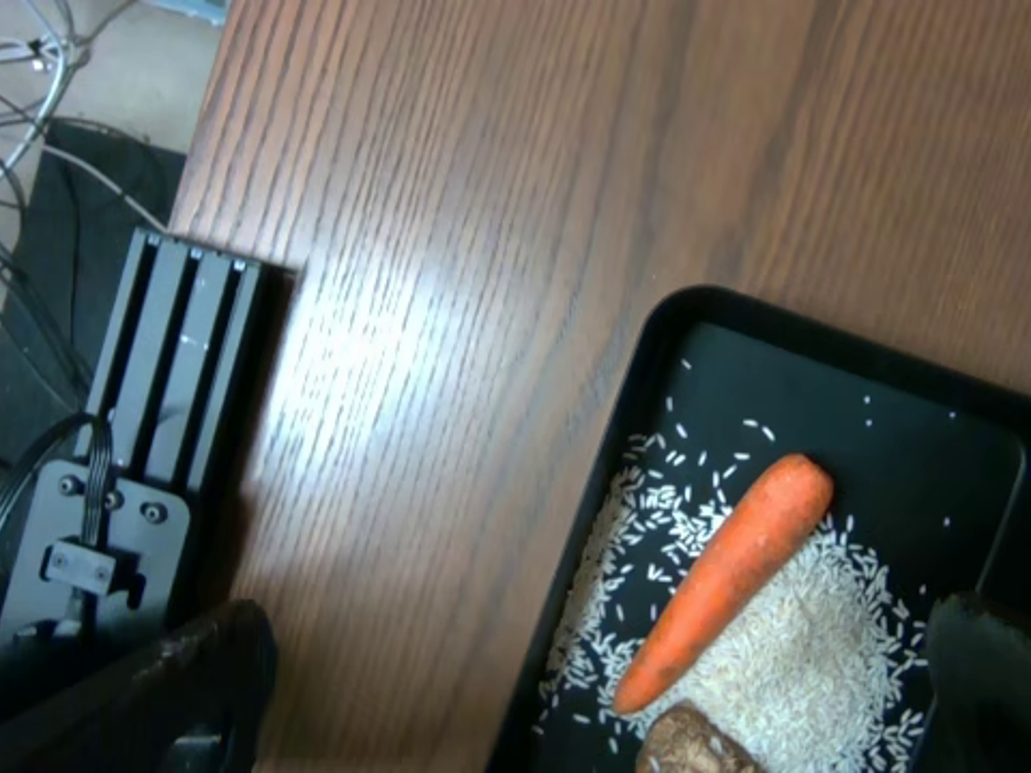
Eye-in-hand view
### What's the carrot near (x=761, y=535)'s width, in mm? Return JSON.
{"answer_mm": 27}

